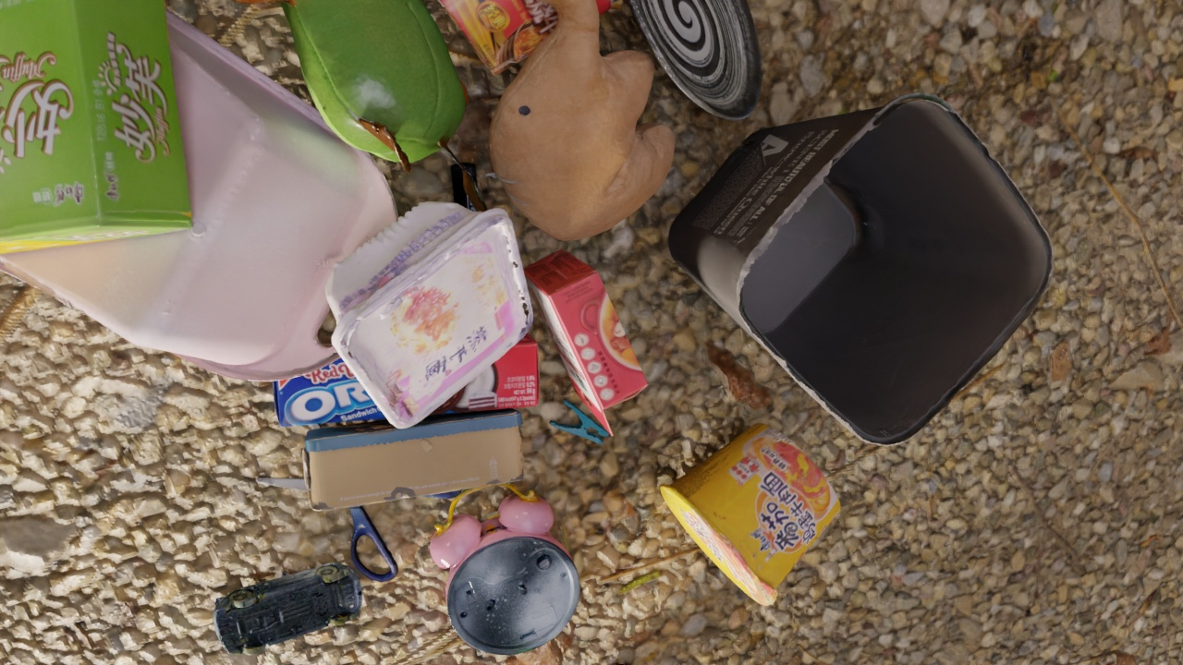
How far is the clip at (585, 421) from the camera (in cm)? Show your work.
Endpoints: (549, 422), (609, 435)
Physical span ≈ 5.5 cm
Span in pixels = √((609 − 549)² + (435 − 422)²) = 61 px
Focal length ≈ 850 px
Depth = focal length × physical span ÷ span in pixels = 850 × 5.5 ÷ 61 = 76.6 cm
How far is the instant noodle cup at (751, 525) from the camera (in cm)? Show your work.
Endpoints: (665, 485), (772, 604)
Physical span ≈ 14.4 cm
Span in pixels = √((772 − 665)² + (604 − 485)²) = 160 px
Depth = focal length × physical span ÷ span in pixels = 850 × 14.4 ÷ 160 = 76.5 cm
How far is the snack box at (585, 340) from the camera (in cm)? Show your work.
Endpoints: (538, 261), (611, 430)
Physical span ≈ 15.0 cm
Span in pixels = √((611 − 538)² + (430 − 261)²) = 184 px
Depth = focal length × physical span ÷ span in pixels = 850 × 15.0 ÷ 184 = 69.3 cm
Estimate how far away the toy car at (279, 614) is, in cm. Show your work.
Endpoints: (215, 627), (361, 586)
Physical span ≈ 13.0 cm
Span in pixels = √((361 − 215)² + (627 − 586)²) = 152 px
Depth = focal length × physical span ÷ span in pixels = 850 × 13.0 ÷ 152 = 72.7 cm
